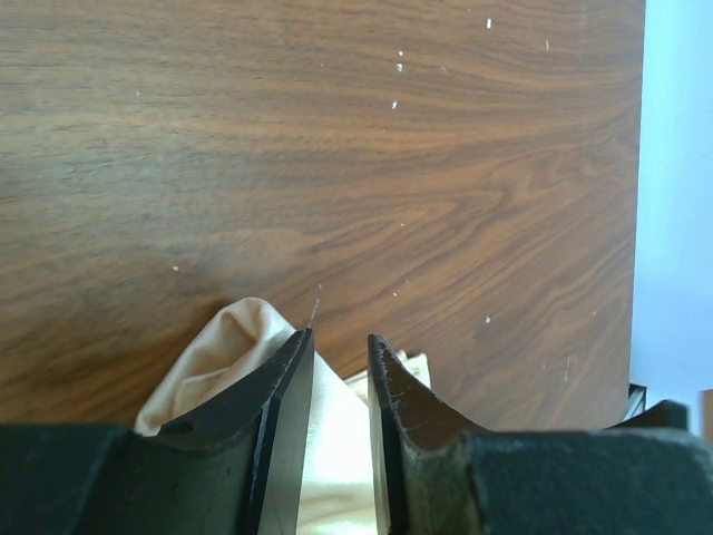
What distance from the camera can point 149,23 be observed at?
0.139 meters

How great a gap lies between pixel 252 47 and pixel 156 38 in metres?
0.036

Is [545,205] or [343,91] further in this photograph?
[545,205]

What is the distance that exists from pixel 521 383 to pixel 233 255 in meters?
0.285

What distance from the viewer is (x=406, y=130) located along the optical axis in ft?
0.751

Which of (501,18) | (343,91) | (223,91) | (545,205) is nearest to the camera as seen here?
(223,91)

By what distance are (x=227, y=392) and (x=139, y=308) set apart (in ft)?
0.240

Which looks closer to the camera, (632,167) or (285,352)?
(285,352)

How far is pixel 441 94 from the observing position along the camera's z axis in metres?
0.246

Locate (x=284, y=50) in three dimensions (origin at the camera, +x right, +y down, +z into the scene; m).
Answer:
(-0.032, -0.089, 0.174)

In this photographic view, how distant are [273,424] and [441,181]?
0.198 meters

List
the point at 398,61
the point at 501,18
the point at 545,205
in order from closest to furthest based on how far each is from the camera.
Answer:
the point at 398,61, the point at 501,18, the point at 545,205

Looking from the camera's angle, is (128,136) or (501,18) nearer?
(128,136)

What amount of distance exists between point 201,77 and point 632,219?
1.800 feet

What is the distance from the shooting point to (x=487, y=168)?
0.288 metres

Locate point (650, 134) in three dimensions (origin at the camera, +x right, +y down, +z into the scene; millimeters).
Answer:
(363, -174, 545)

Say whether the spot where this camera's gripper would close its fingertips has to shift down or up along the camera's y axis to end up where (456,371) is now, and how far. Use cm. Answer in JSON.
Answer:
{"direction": "down", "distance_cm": 4.2}

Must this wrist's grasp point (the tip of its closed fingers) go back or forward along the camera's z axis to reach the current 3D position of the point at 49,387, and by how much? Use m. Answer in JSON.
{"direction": "back", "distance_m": 0.018}

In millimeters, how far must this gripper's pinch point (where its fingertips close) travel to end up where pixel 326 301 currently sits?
57

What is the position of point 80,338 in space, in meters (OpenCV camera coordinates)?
(-0.089, 0.021, 0.134)

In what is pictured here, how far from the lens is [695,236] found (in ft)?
1.830

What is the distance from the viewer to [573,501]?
3.0 centimetres

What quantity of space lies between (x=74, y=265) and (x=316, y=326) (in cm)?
10.0

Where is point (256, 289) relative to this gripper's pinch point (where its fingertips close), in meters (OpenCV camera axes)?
(-0.035, -0.017, 0.028)

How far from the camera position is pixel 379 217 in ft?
0.726

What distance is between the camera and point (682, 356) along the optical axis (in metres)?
0.609

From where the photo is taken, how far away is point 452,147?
10.17 inches
